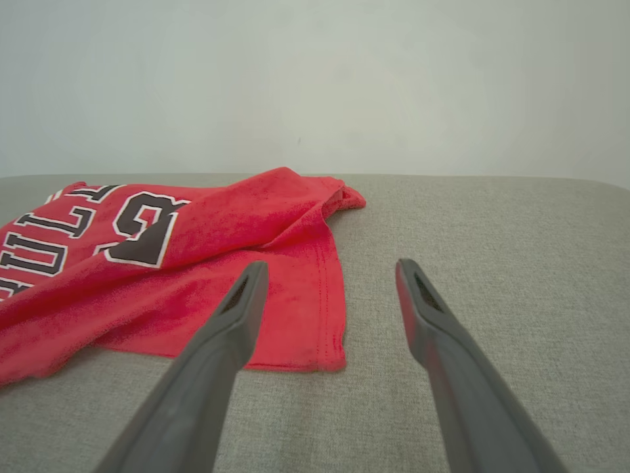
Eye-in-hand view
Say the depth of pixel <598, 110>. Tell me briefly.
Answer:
About 46.5 cm.
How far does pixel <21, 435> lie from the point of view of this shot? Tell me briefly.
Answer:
It's roughly 17.2 cm from the lens.
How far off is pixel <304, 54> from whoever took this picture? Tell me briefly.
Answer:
The camera is 52.9 cm from pixel <304, 54>.
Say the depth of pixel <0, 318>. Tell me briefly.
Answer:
Close to 21.0 cm.
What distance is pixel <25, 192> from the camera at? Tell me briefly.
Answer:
About 46.4 cm.
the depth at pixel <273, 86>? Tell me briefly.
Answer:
That's 56.4 cm.
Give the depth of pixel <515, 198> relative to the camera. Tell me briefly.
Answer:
Depth: 34.0 cm.
